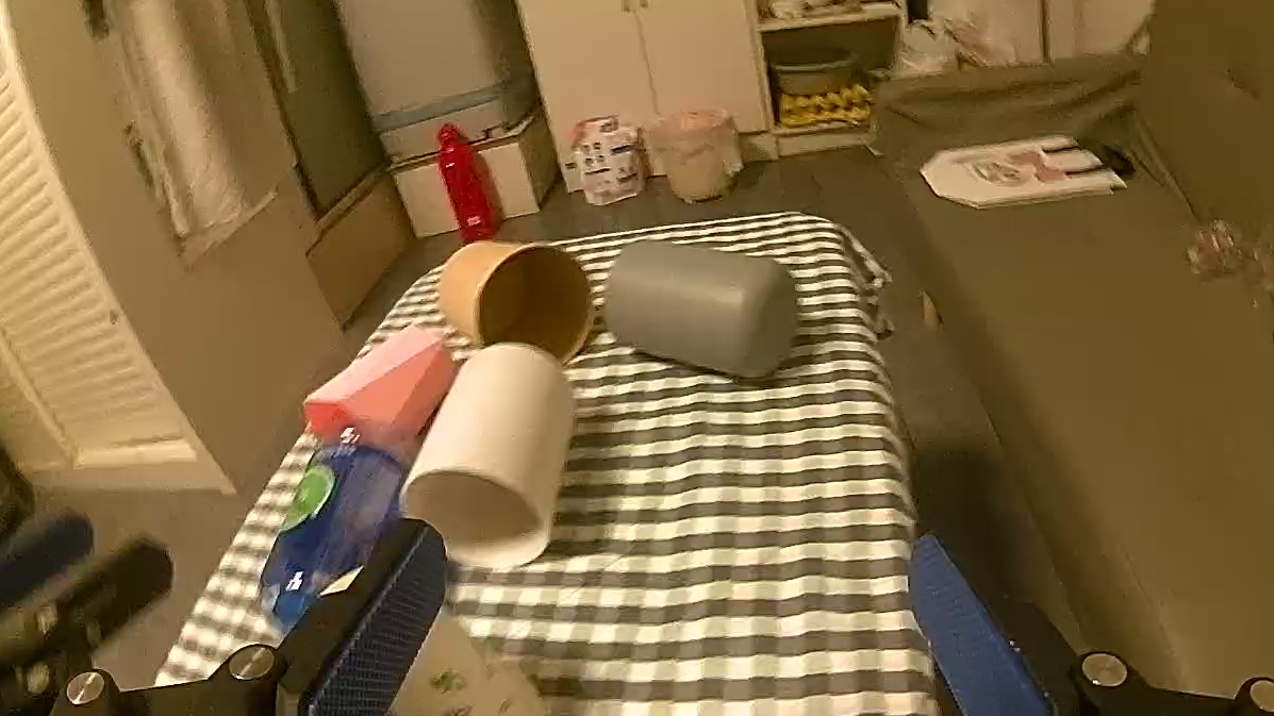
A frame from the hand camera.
From the lens, the paper cup at pixel <487, 468> is about 26.9 centimetres away.
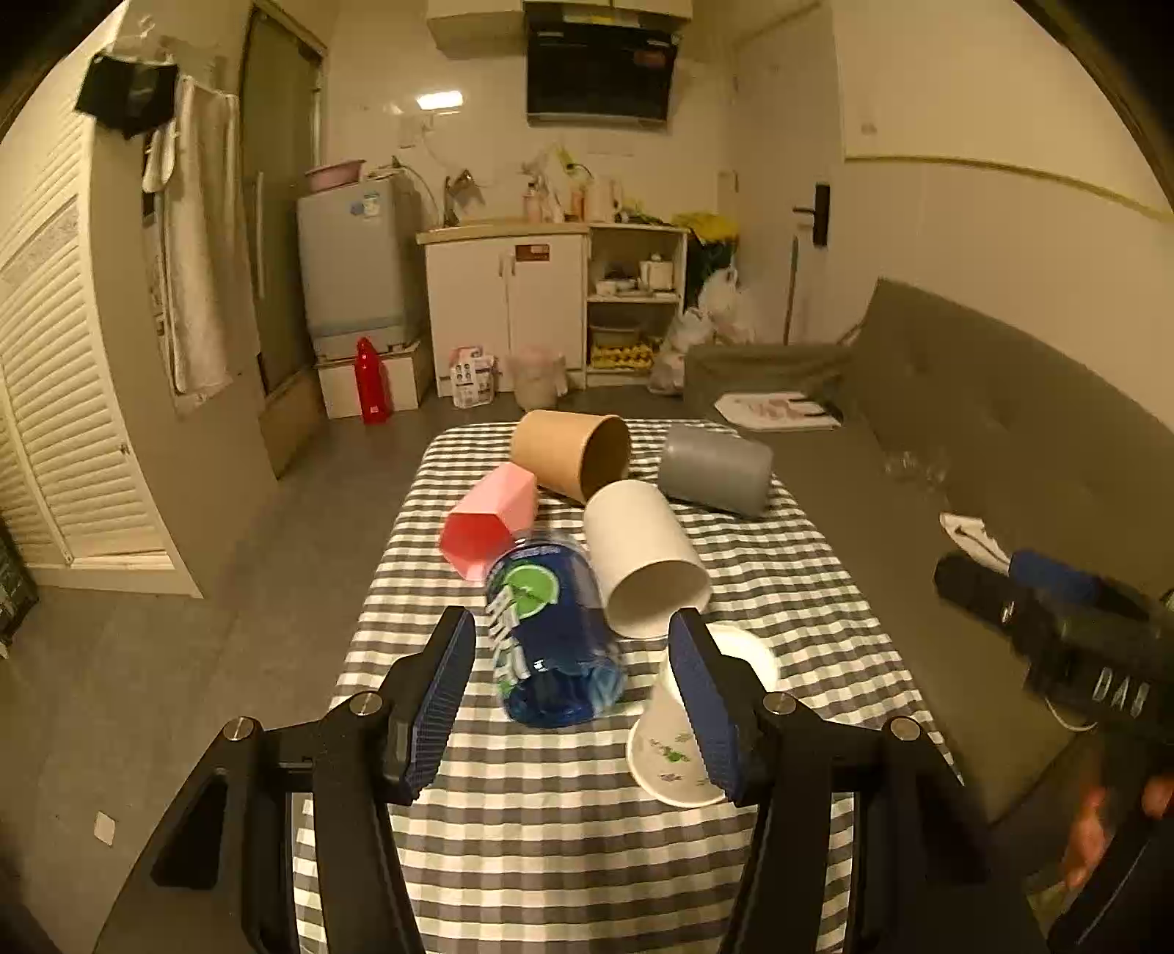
From the lens, the brown cup at pixel <577, 455> is about 37.7 centimetres away.
